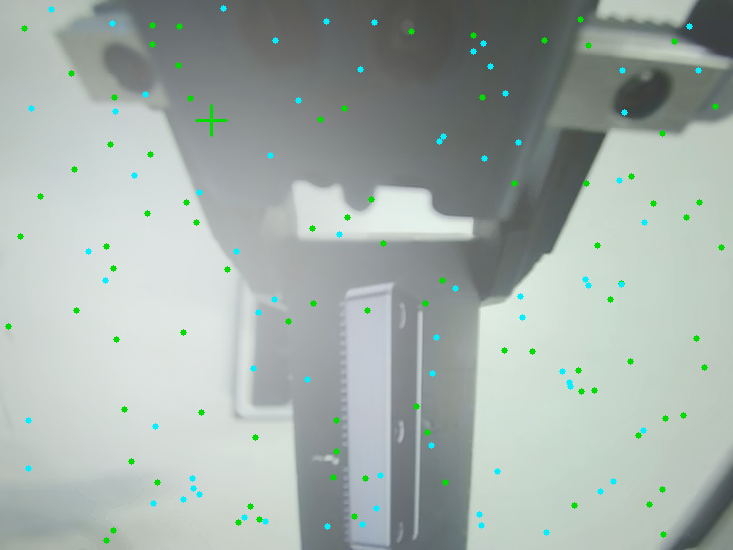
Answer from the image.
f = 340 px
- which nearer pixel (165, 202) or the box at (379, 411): The box at (379, 411)
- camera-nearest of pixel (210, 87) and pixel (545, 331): Pixel (210, 87)
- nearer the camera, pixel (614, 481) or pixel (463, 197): Pixel (463, 197)
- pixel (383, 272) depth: 100 millimeters
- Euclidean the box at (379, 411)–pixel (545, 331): 225 millimeters
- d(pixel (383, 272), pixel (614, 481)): 443 millimeters
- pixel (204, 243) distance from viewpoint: 207 millimeters
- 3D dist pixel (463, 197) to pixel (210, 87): 39 millimeters
